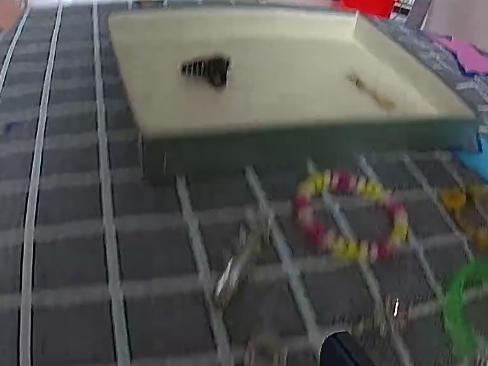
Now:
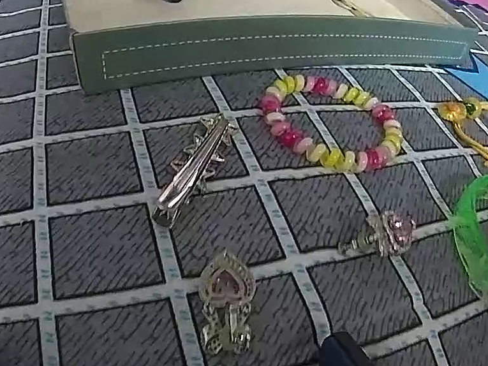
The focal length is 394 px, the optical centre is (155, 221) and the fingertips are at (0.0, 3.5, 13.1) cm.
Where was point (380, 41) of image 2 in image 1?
[395, 134]
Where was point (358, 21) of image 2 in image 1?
[377, 122]
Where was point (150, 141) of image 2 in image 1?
[202, 228]
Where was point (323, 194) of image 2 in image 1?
[340, 280]
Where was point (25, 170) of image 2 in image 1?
[98, 247]
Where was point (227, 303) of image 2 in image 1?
out of view
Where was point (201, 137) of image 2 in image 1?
[246, 234]
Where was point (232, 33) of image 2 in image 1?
[274, 138]
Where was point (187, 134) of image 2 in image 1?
[233, 226]
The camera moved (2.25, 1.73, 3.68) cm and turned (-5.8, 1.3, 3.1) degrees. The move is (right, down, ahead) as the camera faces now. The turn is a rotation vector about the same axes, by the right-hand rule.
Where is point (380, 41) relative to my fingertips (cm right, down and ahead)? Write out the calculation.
Match in image 1: (395, 134)
Lens distortion: too large to triangulate
Depth ≈ 19.1 cm
Right of the camera ≈ 13.5 cm
Down from the camera ≈ -10.8 cm
From the fingertips = (right, down, depth) − fingertips = (13.5, -10.8, 19.1) − (0.0, 3.5, 13.1) = (13.5, -14.3, 6.0) cm
Between the fingers? no
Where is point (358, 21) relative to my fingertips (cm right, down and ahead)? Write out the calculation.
Match in image 1: (377, 122)
Lens distortion: too large to triangulate
Depth ≈ 17.7 cm
Right of the camera ≈ 11.3 cm
Down from the camera ≈ -11.1 cm
From the fingertips = (right, down, depth) − fingertips = (11.3, -11.1, 17.7) − (0.0, 3.5, 13.1) = (11.3, -14.6, 4.6) cm
Between the fingers? no
